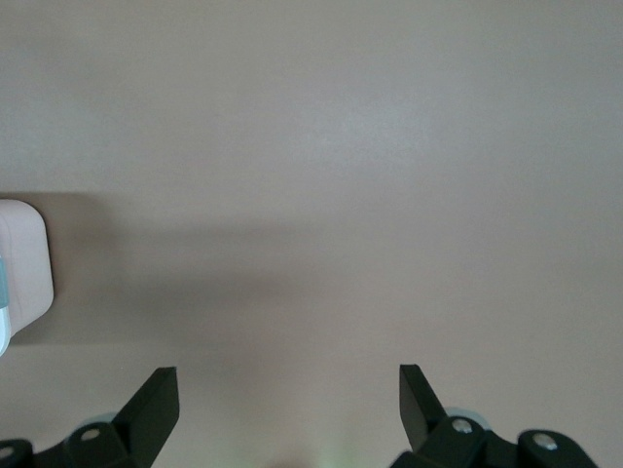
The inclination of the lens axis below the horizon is 80 degrees.
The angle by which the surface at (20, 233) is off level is 78 degrees.
